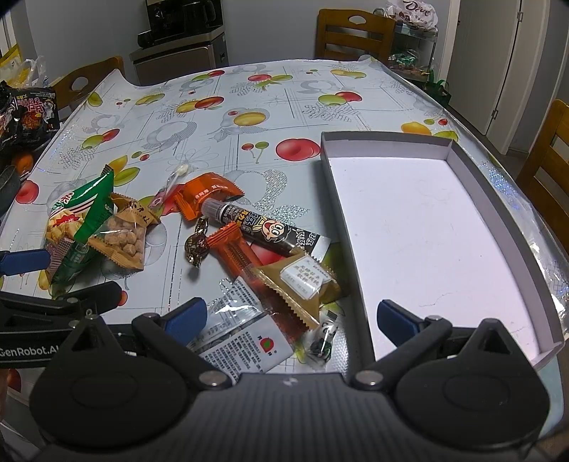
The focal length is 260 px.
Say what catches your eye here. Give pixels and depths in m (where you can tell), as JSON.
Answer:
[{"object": "clear lollipop wrapper", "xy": [174, 177]}, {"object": "tan sealed packet", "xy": [302, 284], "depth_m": 0.186}, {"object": "white printed packet", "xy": [242, 338], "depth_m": 0.174}, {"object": "orange-red bar", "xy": [238, 250], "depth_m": 0.233}, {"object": "dark foil-wrapped sweet", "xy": [197, 245], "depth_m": 0.236}, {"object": "orange packet", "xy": [206, 193], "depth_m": 0.271}]

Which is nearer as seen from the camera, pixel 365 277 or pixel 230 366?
pixel 230 366

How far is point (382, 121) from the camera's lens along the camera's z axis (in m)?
0.399

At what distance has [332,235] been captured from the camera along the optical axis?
0.256 m

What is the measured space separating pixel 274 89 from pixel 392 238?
0.424 meters

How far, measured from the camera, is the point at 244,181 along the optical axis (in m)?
0.311

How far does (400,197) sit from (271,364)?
22.3 centimetres

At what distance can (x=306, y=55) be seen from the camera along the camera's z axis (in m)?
1.269

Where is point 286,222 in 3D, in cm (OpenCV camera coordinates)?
(-0.3, -1.4, 26.9)

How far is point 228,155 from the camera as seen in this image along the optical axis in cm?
35.0

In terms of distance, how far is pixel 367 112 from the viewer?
41.8cm

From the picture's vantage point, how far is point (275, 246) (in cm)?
24.3

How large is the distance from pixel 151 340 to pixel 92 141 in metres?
0.582

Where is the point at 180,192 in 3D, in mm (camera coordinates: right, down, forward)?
(-129, -52, 291)

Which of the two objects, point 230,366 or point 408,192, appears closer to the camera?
point 230,366

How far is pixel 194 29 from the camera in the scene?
3.087 ft

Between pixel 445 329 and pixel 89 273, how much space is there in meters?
0.328

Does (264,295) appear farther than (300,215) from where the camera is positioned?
No
